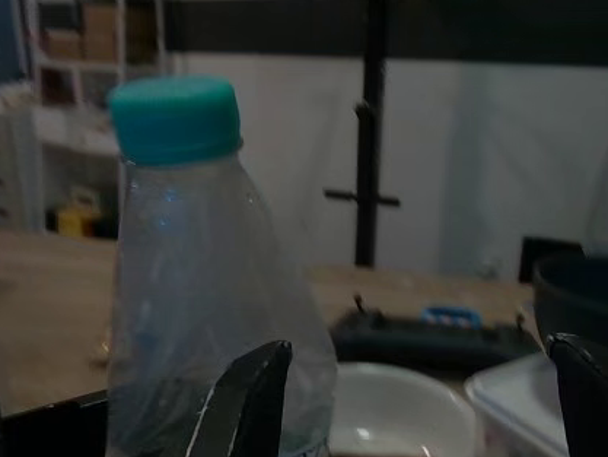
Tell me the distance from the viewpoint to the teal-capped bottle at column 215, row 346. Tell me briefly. Approximately 16.1 cm.
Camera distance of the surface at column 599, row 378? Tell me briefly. Maybe 8.6 cm.
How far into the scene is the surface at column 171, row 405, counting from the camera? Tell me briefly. I'd say 16.4 cm.
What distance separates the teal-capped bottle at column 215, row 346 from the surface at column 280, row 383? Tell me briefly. Close to 6.0 cm.
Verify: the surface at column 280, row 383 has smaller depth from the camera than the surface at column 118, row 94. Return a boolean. true
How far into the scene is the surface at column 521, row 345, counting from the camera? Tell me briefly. I'd estimate 52.2 cm.
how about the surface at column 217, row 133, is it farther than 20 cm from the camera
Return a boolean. false
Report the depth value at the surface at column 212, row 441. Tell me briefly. I'd estimate 7.9 cm.
